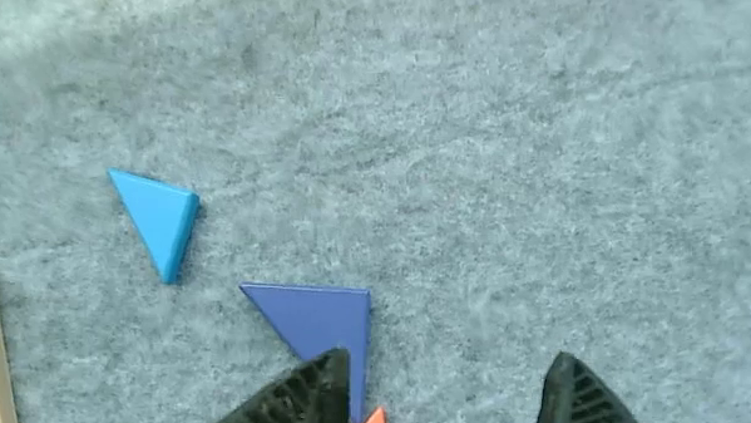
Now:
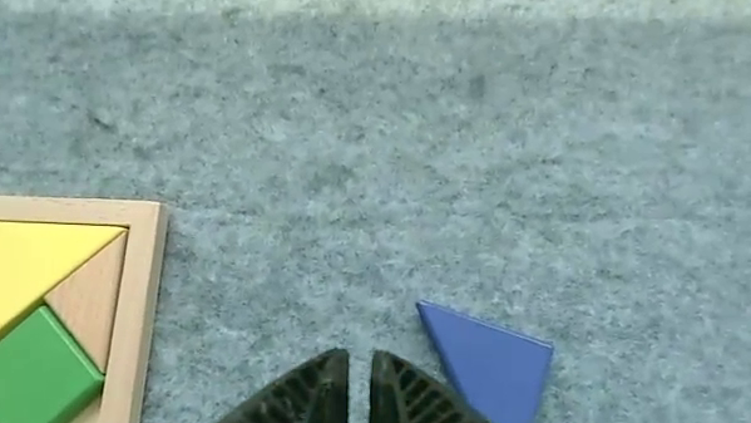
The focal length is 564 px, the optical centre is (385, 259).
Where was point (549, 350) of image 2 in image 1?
[367, 295]
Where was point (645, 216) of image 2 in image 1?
[431, 144]
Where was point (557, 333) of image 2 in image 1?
[375, 276]
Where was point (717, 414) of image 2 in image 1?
[527, 308]
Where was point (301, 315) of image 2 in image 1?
[142, 326]
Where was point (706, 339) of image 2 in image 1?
[505, 244]
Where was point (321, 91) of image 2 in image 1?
[101, 102]
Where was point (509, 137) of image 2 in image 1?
[292, 100]
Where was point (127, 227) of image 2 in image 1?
out of view
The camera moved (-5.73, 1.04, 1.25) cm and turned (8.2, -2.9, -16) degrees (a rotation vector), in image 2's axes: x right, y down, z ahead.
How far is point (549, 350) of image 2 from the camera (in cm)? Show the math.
Match in image 1: (367, 295)
Lens distortion: small
With the camera's turn undone = (367, 295) rotated by (-8.2, 2.9, 16) degrees = (374, 374)
Disparity in x = 374 − 549 = -175 px
Pixels from centre = 374 − 385 = -11 px
Depth = (focal length × move right − pixels from centre × move ahead) ÷ disparity = (564 × (-5.73) − (-11) × 1.25) ÷ (-175) = (-3231.72 − (-13.75)) ÷ (-175) = -3217.97 ÷ (-175) = 18.4 cm
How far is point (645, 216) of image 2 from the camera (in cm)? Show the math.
Match in image 1: (431, 144)
Lens distortion: small
With the camera's turn undone = (431, 144) rotated by (-8.2, 2.9, 16) degrees = (477, 246)
Disparity in x = 477 − 645 = -168 px
Pixels from centre = 477 − 385 = 92 px
Depth = (focal length × move right − pixels from centre × move ahead) ÷ disparity = (564 × (-5.73) − 92 × 1.25) ÷ (-168) = (-3231.72 − 115) ÷ (-168) = -3346.72 ÷ (-168) = 19.9 cm
